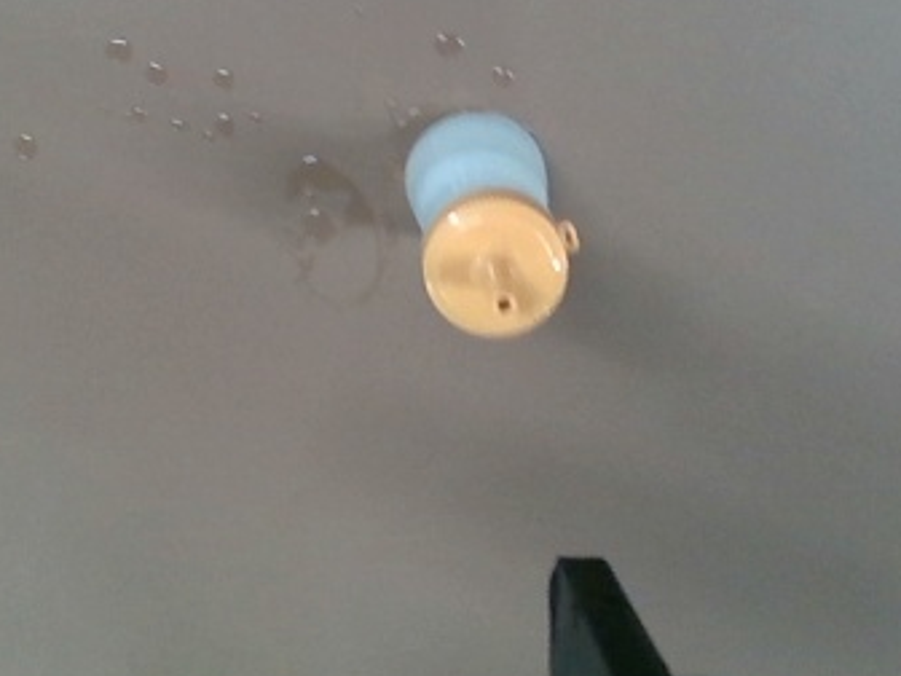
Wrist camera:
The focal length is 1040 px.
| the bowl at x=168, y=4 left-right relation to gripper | No bowl visible. |
